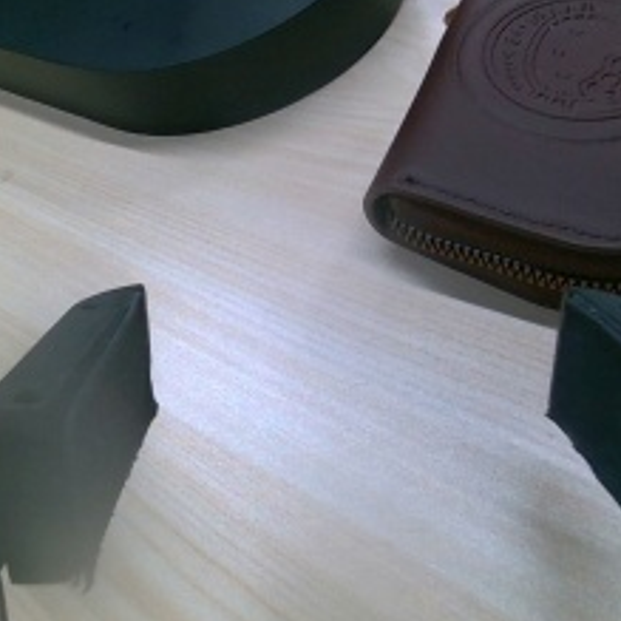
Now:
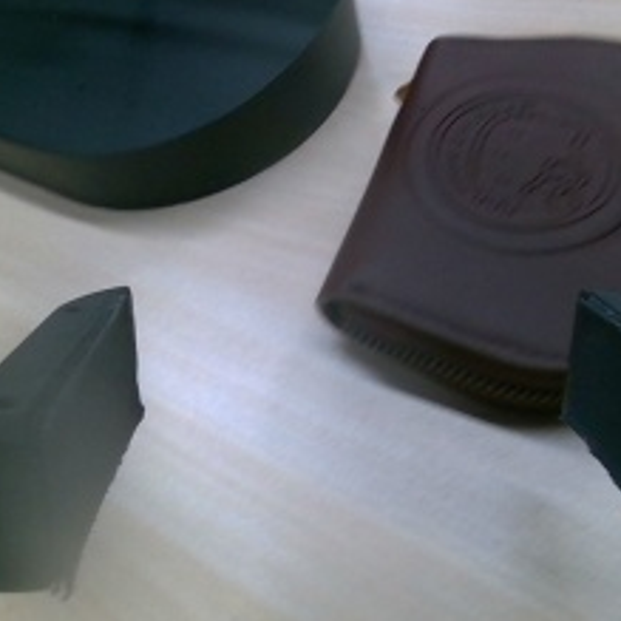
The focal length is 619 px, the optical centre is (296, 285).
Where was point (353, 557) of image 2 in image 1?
[398, 452]
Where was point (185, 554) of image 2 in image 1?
[224, 450]
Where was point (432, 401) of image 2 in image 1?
[482, 304]
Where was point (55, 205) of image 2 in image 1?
[98, 133]
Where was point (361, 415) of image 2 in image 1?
[408, 318]
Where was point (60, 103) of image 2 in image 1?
[105, 41]
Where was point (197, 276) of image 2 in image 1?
[239, 193]
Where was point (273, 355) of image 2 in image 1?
[317, 264]
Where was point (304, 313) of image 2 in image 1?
[348, 222]
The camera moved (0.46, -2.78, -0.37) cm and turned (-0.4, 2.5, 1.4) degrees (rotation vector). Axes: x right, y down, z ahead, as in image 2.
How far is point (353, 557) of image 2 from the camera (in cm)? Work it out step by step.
Match in image 1: (398, 452)
Lens distortion: small
Without the rotation = (398, 452) rotated by (0.4, -2.5, -1.4) degrees = (374, 444)
Disparity in y = 444 - 557 = -113 px
Pixels from centre = 444 - 285 = 159 px
Depth = (focal length * move down - pixels from centre * move ahead) / disparity = (619 * (-2.78) - 159 * (-0.37)) / (-113) = (-1720.82 - (-58.83)) / (-113) = -1661.99 / (-113) = 14.7 cm
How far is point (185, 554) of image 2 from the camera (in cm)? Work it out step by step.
Match in image 1: (224, 450)
Lens distortion: small
Without the rotation = (224, 450) rotated by (0.4, -2.5, -1.4) degrees = (201, 448)
Disparity in y = 448 - 554 = -106 px
Pixels from centre = 448 - 285 = 163 px
Depth = (focal length * move down - pixels from centre * move ahead) / disparity = (619 * (-2.78) - 163 * (-0.37)) / (-106) = (-1720.82 - (-60.31)) / (-106) = -1660.51 / (-106) = 15.7 cm
